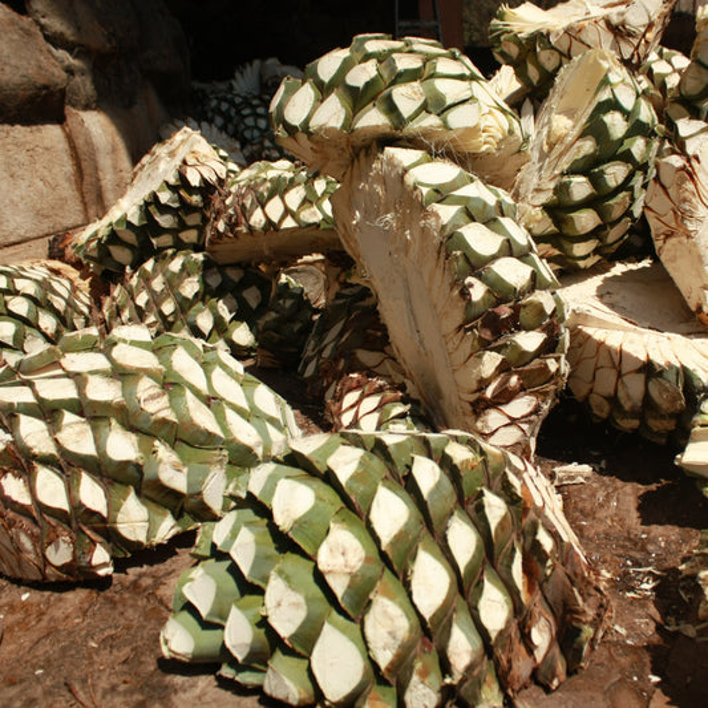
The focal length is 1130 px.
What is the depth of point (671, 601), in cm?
148.3
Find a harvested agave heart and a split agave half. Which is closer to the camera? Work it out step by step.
Harvested agave heart: pixel (388, 577), depth ≈ 128.4 cm
Split agave half: pixel (457, 291), depth ≈ 162.0 cm
Compare the depths: 128.4 < 162.0
Closer to the camera: harvested agave heart
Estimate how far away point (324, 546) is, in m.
1.286
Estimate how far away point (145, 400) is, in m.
1.607
